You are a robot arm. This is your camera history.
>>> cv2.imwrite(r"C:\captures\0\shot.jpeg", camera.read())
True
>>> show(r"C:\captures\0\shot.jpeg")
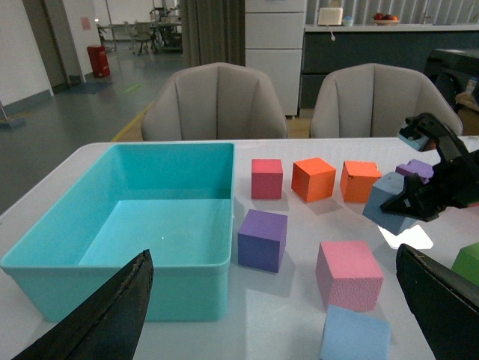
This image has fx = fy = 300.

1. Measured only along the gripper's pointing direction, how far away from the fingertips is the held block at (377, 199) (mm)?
approximately 276 mm
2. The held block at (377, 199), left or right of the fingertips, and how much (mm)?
right: 187 mm
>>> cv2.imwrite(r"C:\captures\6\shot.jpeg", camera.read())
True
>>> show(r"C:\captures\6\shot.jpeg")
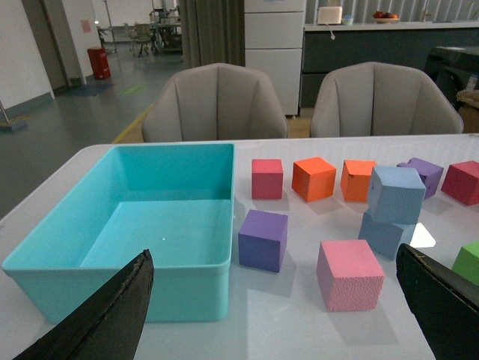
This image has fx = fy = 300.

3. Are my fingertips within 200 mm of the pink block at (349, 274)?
no
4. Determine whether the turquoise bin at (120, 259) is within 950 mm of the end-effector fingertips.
yes
